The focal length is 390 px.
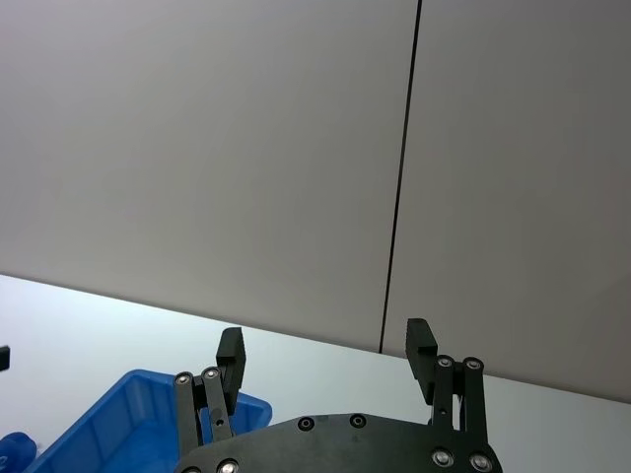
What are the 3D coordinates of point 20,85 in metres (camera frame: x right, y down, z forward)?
(-0.442, -0.229, 0.580)

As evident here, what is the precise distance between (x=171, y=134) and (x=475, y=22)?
402mm

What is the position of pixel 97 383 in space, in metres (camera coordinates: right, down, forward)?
(-0.287, 0.195, 0.509)

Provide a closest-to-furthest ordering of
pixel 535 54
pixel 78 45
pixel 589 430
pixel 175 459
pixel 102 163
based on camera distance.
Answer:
pixel 535 54, pixel 175 459, pixel 589 430, pixel 78 45, pixel 102 163

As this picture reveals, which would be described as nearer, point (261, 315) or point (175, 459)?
point (175, 459)

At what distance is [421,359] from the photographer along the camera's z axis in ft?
0.512

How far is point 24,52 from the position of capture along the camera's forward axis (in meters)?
0.557

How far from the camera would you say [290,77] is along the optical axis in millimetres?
470

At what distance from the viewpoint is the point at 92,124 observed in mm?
571

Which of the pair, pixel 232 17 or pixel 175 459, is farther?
pixel 232 17

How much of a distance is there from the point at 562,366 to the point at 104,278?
726 millimetres

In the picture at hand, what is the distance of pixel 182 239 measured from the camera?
0.604m

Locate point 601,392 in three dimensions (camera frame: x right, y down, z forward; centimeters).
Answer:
(37.5, 20.3, 50.1)

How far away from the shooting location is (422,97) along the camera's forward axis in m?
0.437

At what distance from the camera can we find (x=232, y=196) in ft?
1.810

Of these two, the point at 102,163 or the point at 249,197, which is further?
the point at 102,163

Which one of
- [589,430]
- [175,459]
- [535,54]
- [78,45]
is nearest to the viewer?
[535,54]

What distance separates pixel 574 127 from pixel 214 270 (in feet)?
1.653

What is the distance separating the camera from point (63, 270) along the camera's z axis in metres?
0.703

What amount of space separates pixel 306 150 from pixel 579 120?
0.301m

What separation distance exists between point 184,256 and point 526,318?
49.8 cm

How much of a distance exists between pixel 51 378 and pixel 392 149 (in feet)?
1.758

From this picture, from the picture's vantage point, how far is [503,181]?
17.42 inches
